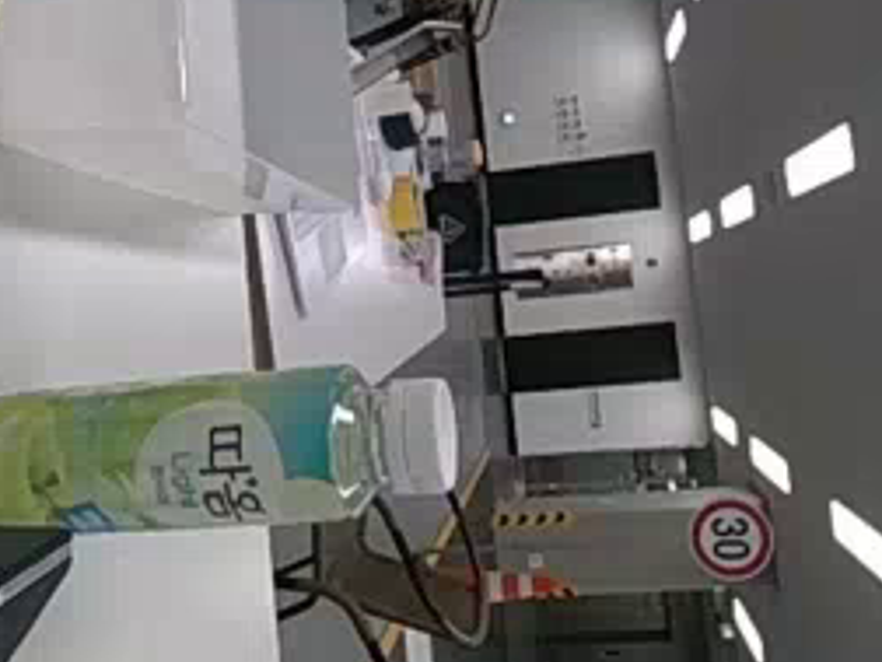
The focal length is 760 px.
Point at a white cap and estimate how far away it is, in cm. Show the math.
Position in the image: (421, 429)
Opposite edges: (420, 380), (420, 492)
Size in the image = 492 - 380 = 112 px
Physical size: about 3.7 cm
Distance from the camera = focal length * physical size / size in the image = 760 * 3.7 / 112 = 25.1 cm
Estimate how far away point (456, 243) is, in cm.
195.3
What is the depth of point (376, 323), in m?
1.303
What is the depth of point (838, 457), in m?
4.752
